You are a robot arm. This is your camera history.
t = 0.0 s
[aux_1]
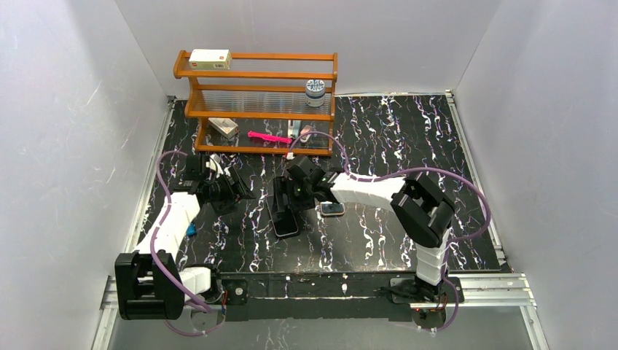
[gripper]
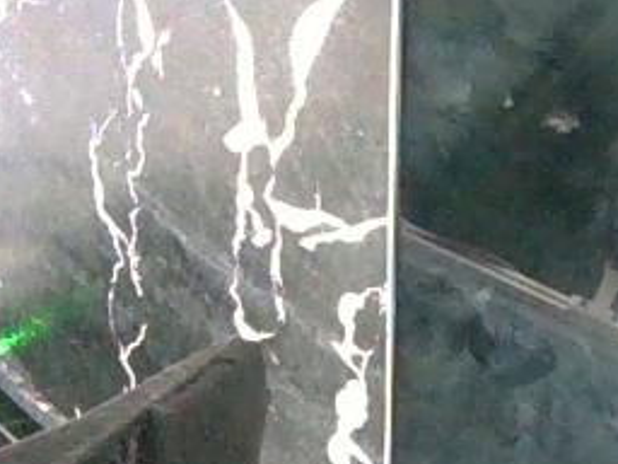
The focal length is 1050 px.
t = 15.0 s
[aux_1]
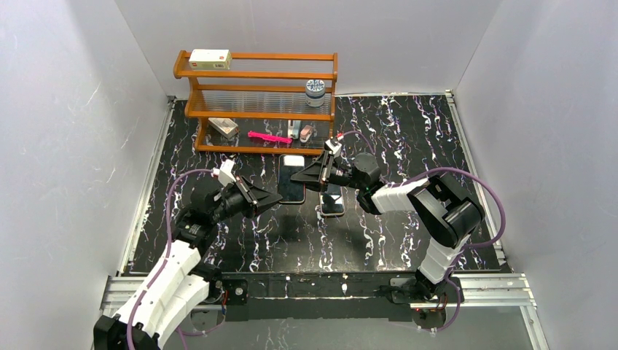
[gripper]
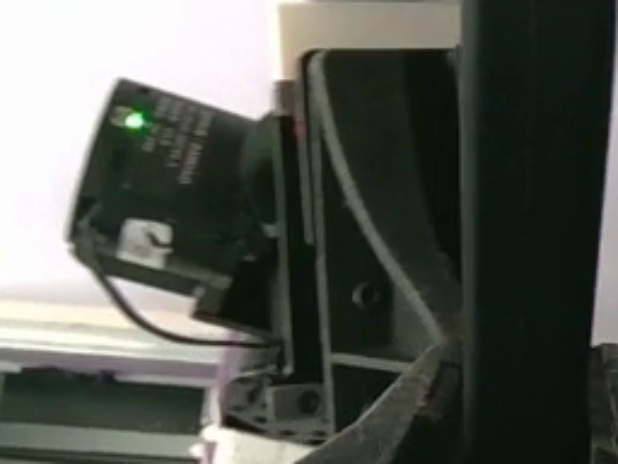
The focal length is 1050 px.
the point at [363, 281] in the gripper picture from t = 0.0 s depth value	229mm
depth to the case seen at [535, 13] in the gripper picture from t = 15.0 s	98mm
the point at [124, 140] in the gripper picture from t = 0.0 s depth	271mm
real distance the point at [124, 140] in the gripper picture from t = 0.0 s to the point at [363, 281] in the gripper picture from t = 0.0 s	76mm
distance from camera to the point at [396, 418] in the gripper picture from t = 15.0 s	111mm
